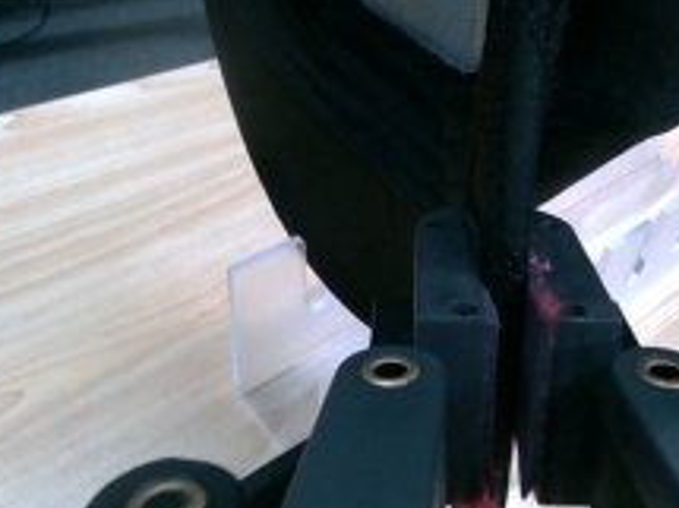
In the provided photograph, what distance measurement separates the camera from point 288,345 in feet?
0.854

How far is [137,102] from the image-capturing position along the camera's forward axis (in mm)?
398

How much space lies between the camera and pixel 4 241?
0.314m

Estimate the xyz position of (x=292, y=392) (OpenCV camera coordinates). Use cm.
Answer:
(-1.7, 5.2, 26.3)

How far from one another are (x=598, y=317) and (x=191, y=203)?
0.933 feet

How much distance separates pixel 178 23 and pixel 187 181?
1.691 meters

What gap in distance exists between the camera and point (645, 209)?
0.367m

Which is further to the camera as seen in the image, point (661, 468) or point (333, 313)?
point (333, 313)

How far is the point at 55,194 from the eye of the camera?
338 millimetres

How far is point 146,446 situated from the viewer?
24.7 cm

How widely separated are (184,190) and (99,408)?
124mm

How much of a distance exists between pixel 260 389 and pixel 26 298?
10.5 centimetres

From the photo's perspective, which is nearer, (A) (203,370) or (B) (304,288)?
(B) (304,288)

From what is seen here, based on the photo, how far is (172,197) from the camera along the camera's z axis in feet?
1.120

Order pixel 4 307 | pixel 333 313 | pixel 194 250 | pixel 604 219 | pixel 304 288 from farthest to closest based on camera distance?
1. pixel 604 219
2. pixel 194 250
3. pixel 4 307
4. pixel 333 313
5. pixel 304 288

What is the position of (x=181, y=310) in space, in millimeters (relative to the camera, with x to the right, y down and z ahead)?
(-64, 23, 291)

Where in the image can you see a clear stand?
(273, 313)

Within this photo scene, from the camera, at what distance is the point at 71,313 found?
0.286m
